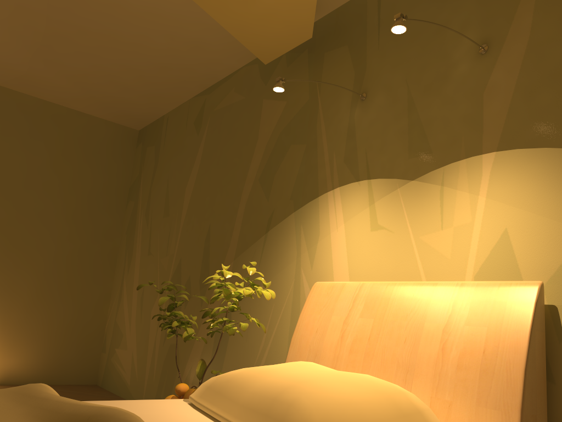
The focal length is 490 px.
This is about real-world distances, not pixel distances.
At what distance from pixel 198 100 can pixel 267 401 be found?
2.96m

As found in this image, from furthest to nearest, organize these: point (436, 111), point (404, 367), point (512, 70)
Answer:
1. point (436, 111)
2. point (512, 70)
3. point (404, 367)

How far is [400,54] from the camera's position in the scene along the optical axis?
7.30ft

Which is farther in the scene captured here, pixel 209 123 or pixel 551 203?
pixel 209 123

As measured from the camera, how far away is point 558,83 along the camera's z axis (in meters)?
1.63

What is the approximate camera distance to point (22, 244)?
4.07m

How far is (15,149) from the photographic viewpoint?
13.5ft

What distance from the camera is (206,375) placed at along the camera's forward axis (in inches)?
116

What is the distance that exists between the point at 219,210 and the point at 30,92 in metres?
2.23

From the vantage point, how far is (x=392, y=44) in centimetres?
228

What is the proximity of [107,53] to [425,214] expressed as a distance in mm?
2562

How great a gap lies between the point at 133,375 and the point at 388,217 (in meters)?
2.60

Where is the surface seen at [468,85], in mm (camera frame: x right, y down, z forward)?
(733, -490, 1904)

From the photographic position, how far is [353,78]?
245 centimetres

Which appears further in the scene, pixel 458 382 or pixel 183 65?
pixel 183 65

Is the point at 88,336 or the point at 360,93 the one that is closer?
the point at 360,93

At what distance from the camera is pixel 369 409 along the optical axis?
4.08 feet

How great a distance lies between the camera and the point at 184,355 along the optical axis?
10.5 ft

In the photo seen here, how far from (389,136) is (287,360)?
1.08 metres

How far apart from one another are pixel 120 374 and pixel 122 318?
46 centimetres

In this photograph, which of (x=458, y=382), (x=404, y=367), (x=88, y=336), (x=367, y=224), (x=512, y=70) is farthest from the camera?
(x=88, y=336)

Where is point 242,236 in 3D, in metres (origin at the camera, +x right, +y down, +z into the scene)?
(-0.23, 0.15, 2.94)

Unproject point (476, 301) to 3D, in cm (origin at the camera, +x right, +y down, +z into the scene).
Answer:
(64, 30, 159)
